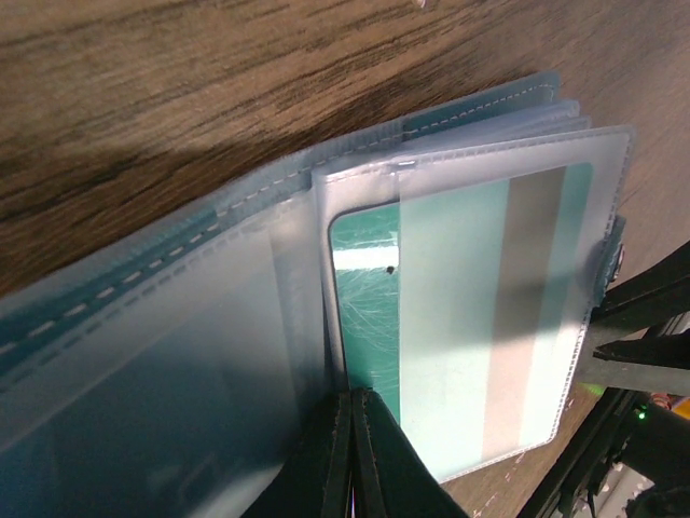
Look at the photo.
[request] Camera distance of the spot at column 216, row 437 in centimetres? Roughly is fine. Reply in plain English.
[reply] 7 cm.
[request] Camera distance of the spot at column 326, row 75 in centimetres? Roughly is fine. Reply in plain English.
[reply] 7 cm.
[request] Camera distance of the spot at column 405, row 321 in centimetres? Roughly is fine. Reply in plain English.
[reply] 9 cm.
